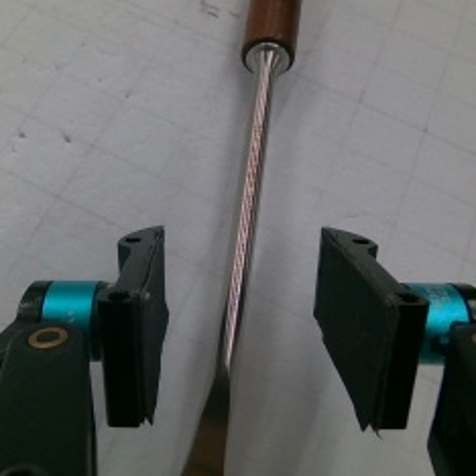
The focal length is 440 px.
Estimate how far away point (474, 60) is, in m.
0.165
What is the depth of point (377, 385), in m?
0.071
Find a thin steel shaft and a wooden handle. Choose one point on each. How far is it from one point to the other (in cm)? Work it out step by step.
Thin steel shaft: at (269, 57), depth ≈ 14.2 cm
Wooden handle: at (279, 31), depth ≈ 13.9 cm
Difference in the image plane ≈ 0.8 cm
Depth difference = 14.2 - 13.9 = 0.3 cm
Straight-line distance = sqrt(difference in the image plane^2 + depth difference^2) = sqrt(0.8^2 + 0.3^2) = 0.9 cm
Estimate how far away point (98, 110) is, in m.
0.145
